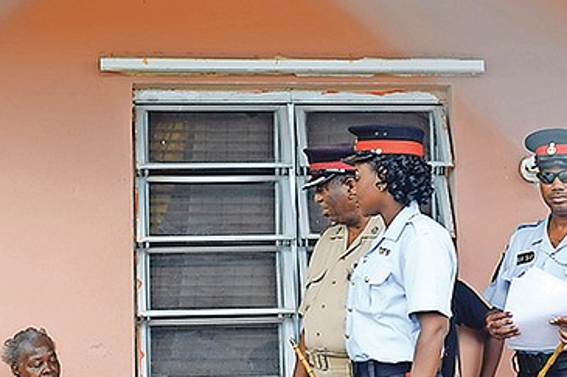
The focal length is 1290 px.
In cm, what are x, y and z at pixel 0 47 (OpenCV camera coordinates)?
(-105, -53, 480)

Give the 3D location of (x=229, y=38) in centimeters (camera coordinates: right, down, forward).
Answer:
(-21, -57, 490)

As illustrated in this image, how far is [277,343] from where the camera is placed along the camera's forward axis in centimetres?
488

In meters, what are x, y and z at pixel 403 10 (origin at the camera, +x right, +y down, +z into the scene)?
(0.46, -0.69, 5.04)

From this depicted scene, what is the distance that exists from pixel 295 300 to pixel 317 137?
651mm

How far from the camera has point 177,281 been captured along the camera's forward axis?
4890mm

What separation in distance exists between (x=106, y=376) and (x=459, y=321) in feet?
4.33

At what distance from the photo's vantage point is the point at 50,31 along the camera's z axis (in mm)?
4831

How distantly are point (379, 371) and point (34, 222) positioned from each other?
1.73m

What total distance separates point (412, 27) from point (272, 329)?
4.23ft

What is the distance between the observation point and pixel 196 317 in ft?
15.9

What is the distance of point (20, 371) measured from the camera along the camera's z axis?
4.45 metres

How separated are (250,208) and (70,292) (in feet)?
2.54

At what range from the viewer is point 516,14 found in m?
5.08

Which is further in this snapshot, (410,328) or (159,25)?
(159,25)

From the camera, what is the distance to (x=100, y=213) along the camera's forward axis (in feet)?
15.6

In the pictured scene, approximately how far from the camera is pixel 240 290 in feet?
16.1

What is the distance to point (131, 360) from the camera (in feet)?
15.4

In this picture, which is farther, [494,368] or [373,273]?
[494,368]

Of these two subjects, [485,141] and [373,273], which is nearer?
[373,273]

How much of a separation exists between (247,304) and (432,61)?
117 cm
